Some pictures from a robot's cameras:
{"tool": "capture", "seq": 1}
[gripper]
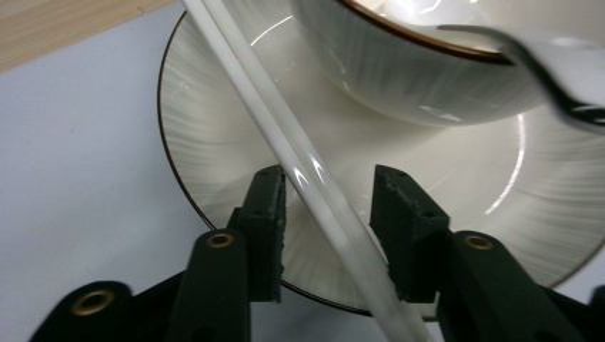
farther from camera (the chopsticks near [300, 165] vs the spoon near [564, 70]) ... The chopsticks.
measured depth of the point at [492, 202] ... 12.3 cm.
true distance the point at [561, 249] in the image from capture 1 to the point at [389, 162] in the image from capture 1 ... 6.5 cm.
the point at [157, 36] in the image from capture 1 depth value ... 16.7 cm.
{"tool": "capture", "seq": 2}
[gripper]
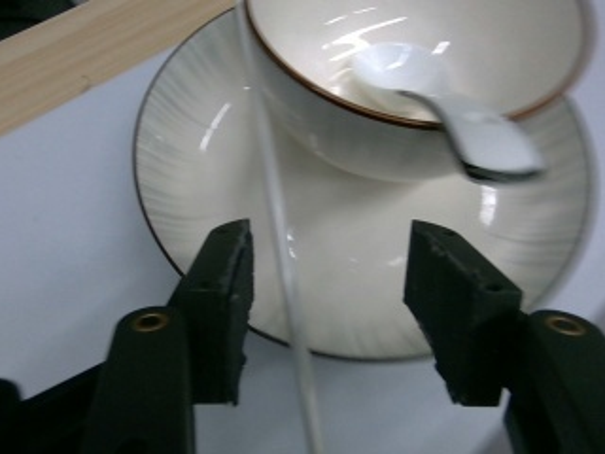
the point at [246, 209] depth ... 17.5 cm.
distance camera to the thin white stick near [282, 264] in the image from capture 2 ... 16.4 cm.
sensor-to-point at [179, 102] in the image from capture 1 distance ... 12.1 cm.
